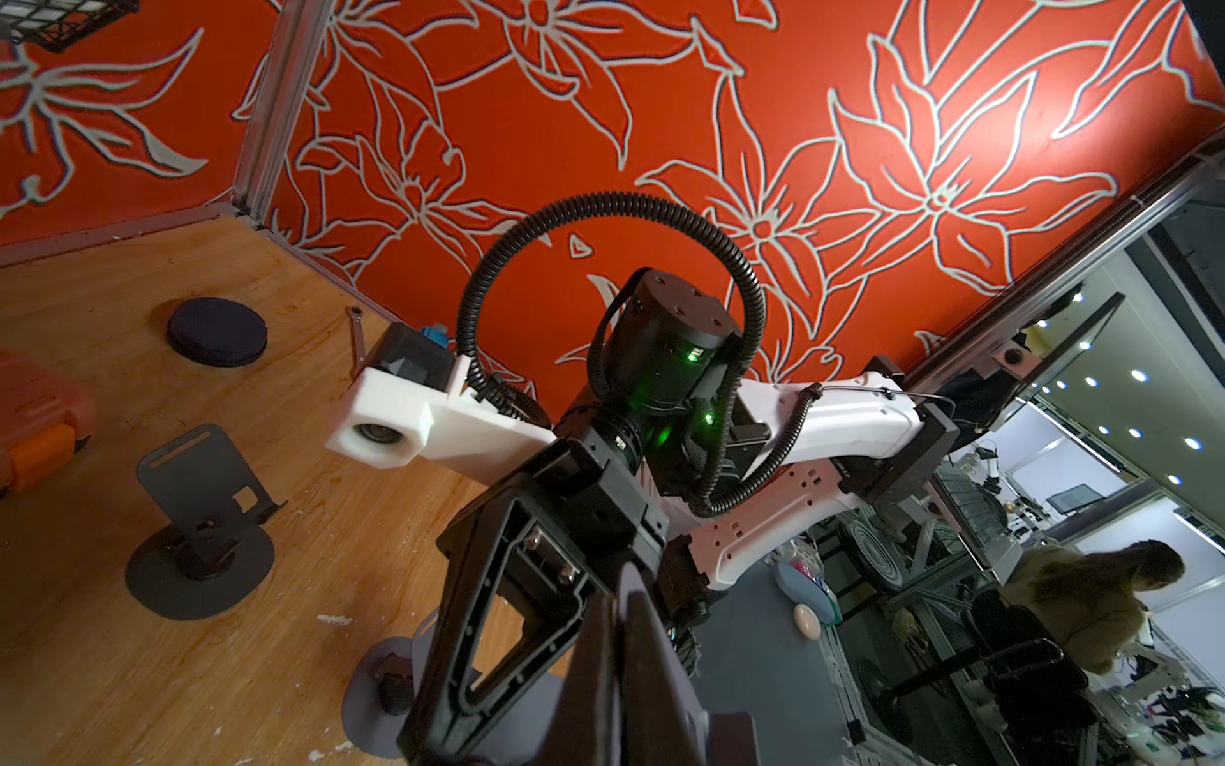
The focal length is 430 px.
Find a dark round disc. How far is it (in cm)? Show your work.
Position in the image: (214, 330)
Edges: (209, 365), (226, 299)
Size in the image = √((226 − 209)² + (365 − 299)²) = 68 px
Physical size ≈ 7.8 cm
Distance from the camera = focal length × physical size / size in the image = 430 × 7.8 / 68 = 49.3 cm
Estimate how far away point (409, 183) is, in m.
0.657
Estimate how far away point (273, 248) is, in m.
0.618
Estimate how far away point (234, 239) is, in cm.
58.4
